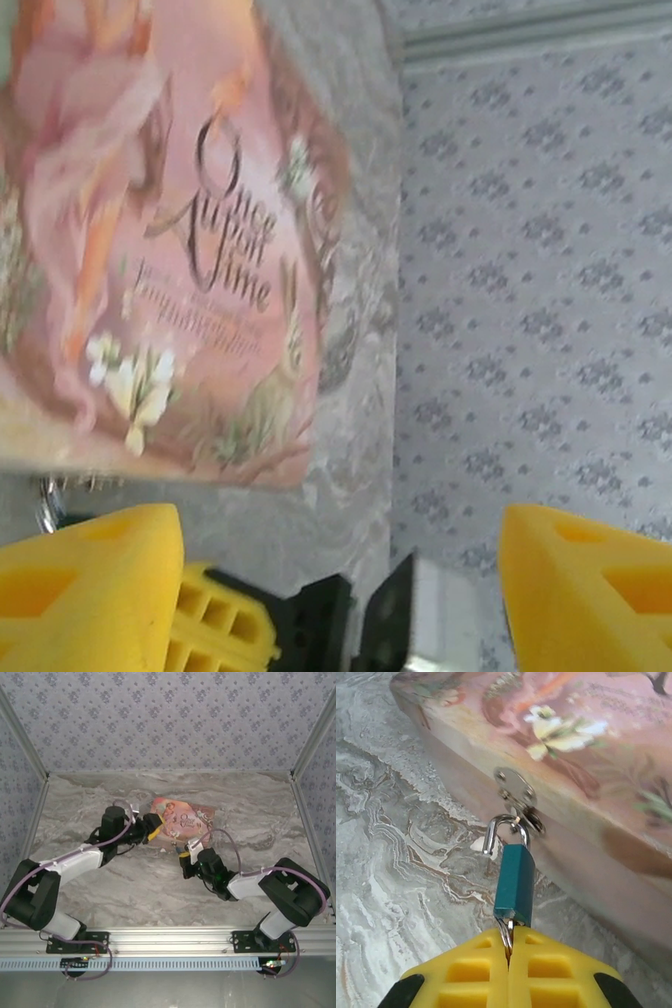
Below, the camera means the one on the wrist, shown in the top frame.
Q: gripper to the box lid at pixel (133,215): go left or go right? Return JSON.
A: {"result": "left"}
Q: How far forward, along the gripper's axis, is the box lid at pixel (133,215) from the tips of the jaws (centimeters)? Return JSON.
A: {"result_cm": 9.1}
